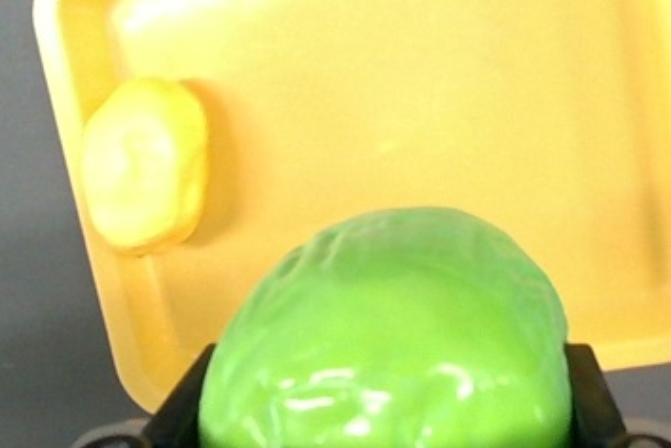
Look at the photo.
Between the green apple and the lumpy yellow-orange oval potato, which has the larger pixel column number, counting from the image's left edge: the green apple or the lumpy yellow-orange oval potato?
the green apple
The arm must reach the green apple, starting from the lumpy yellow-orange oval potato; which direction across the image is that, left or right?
right
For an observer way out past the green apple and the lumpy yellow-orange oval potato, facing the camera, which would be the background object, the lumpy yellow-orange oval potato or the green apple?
the green apple
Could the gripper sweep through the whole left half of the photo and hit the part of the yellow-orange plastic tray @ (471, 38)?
no
